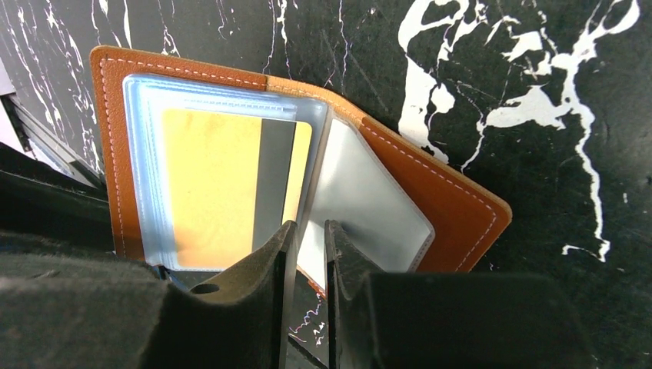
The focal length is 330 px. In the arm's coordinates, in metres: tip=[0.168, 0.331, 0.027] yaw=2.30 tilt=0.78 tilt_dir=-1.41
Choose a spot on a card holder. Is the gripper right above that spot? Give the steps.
Card holder: at (467, 214)
Going straight down, the gripper lands at: (311, 225)
Offset right in the image ≈ 0.063 m
Offset up in the image ≈ 0.028 m
Image right, in the arm's axes = (cos(yaw), sin(yaw)) = (cos(2.30), sin(2.30)) = (-0.666, 0.746)
Image up, in the arm's axes = (-sin(yaw), cos(yaw)) = (-0.746, -0.666)
Move = offset right × image right + offset up × image up = 0.063 × (-0.666, 0.746) + 0.028 × (-0.746, -0.666) = (-0.063, 0.028) m
Goal = tip + move = (0.168, 0.331) + (-0.063, 0.028) = (0.105, 0.359) m
Length of the move = √((-0.063)² + 0.028²) = 0.069 m
Lined up (within 0.02 m)? 0.069 ≥ 0.02, so no
